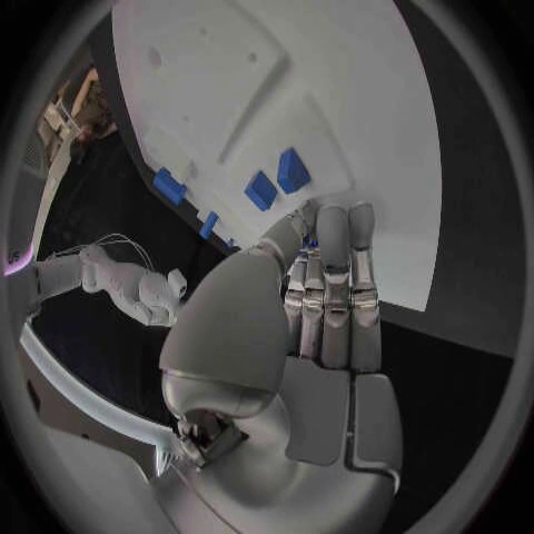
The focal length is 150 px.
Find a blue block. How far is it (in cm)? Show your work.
Location: (294, 175)
Edge pixels: (280, 156), (300, 188)
Size in pixels = √((300 - 280)² + (188 - 156)²) = 38 px
Physical size ≈ 1.9 cm
Depth = focal length × physical size / size in pixels = 150 × 1.9 / 38 = 7.5 cm
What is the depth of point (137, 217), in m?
0.558
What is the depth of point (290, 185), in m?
0.078
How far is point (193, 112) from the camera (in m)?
0.086
